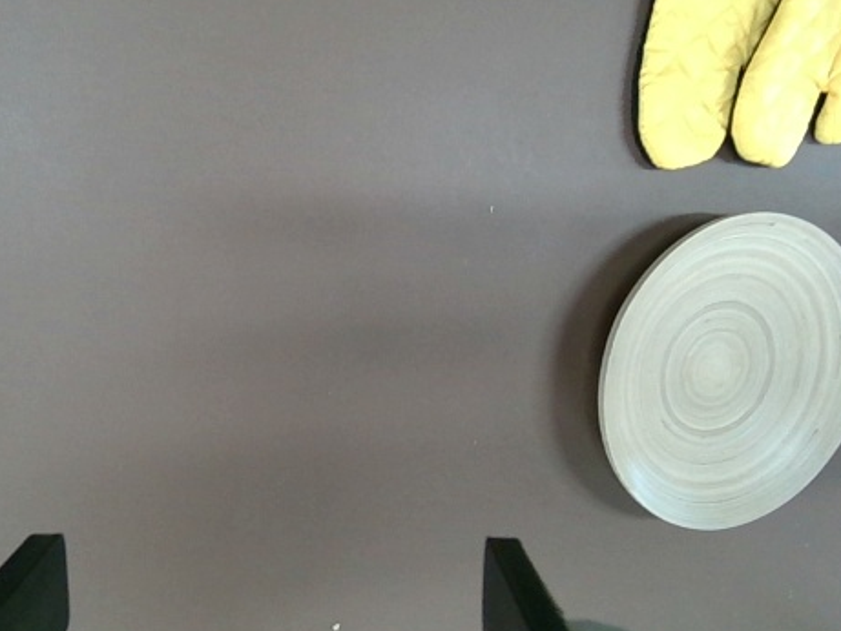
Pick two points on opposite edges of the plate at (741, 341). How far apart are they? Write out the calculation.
Actual span ≈ 29.8 cm
Edges: (673, 522), (795, 218)
Apparent span = √((795 - 673)² + (522 - 218)²) = 328 px
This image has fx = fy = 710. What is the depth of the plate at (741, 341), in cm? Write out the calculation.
Distance from the camera = focal length × actual span / apparent span = 710 × 29.8 / 328 = 64.5 cm
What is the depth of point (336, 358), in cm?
58.6
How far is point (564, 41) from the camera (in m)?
0.586
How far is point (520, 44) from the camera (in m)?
0.577
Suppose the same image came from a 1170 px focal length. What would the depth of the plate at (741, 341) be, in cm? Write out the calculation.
Distance from the camera = focal length × actual span / apparent span = 1170 × 29.8 / 328 = 106.3 cm
